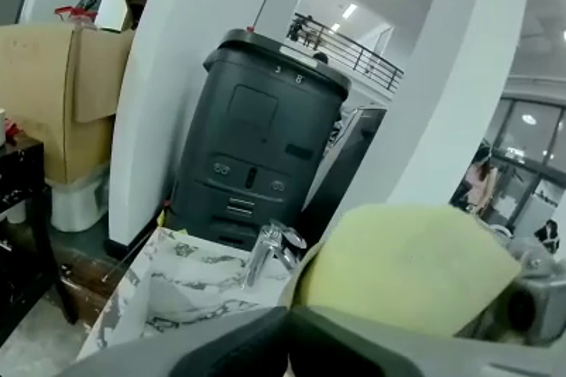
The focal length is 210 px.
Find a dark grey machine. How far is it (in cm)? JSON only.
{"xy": [268, 105], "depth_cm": 70.6}
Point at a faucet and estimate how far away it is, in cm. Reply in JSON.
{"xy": [275, 232], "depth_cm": 38.6}
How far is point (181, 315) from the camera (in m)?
0.407
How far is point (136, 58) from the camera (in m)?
0.503
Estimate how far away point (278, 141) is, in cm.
77.2
